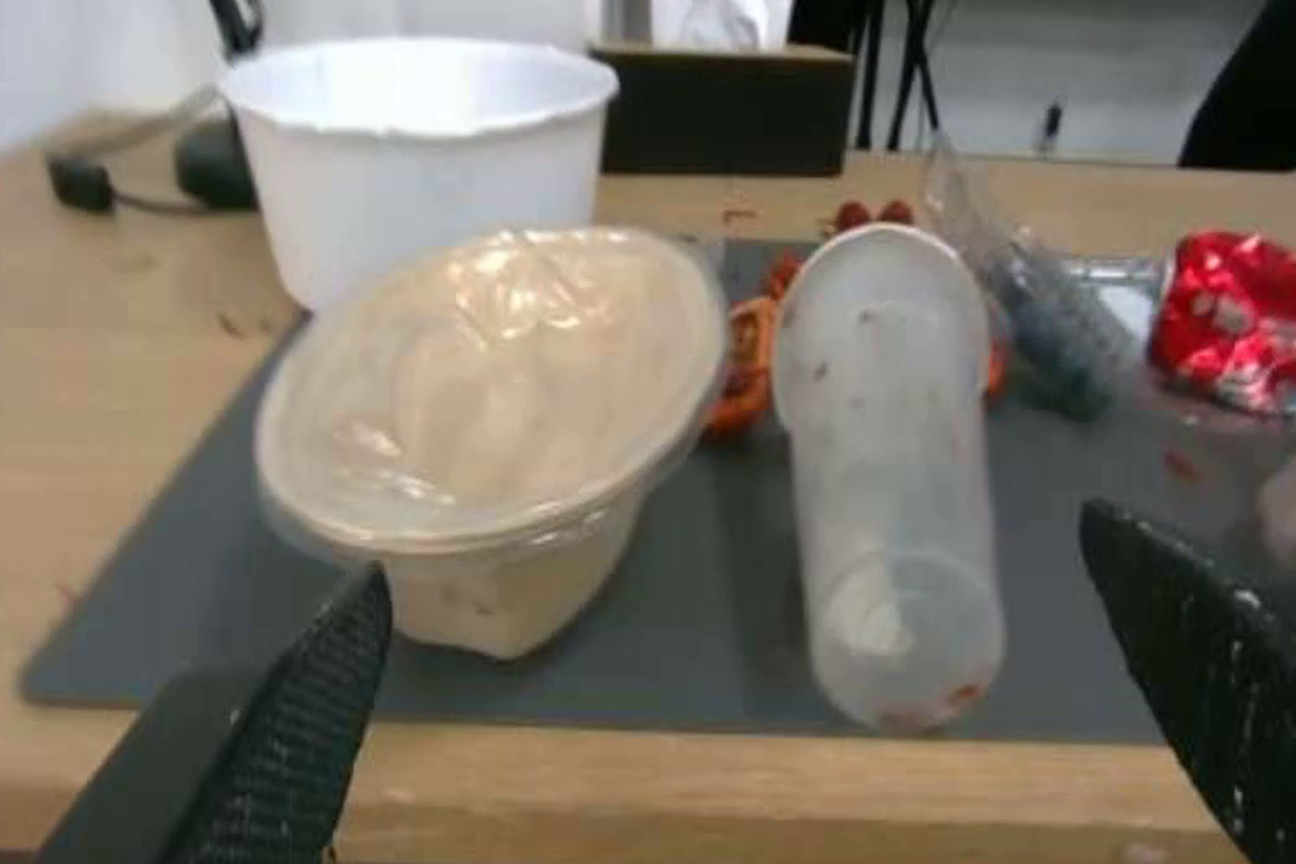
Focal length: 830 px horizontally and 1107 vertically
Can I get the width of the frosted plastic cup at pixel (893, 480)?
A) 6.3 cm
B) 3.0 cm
A
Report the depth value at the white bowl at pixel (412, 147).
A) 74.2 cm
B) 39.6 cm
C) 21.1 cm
B
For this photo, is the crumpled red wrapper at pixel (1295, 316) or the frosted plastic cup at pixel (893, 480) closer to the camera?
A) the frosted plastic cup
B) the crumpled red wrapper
A
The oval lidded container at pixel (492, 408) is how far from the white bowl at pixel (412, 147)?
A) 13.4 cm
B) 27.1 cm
A
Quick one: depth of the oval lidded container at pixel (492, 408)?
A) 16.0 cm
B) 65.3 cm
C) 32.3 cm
C
